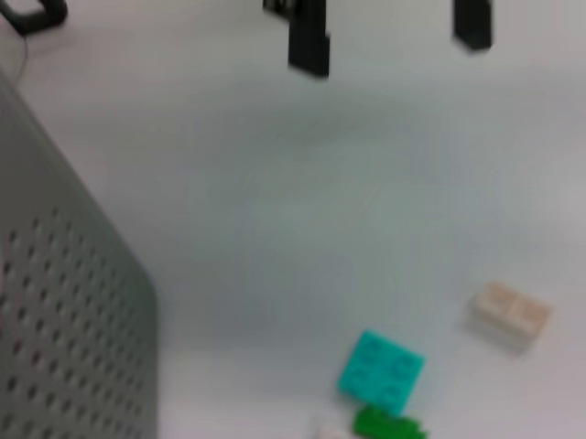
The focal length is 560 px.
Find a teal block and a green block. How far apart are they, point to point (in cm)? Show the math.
Teal block: pixel (381, 372), depth ≈ 25.7 cm
Green block: pixel (373, 424), depth ≈ 24.2 cm
Gap in the image plane ≈ 1.9 cm
Depth gap = 25.7 - 24.2 = 1.5 cm
Straight-line distance = √(gap in the image plane² + depth gap²) = √(1.9² + 1.5²) = 2.4 cm
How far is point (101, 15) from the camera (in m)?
0.42
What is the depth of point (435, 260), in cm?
29.1
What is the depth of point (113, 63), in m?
0.39
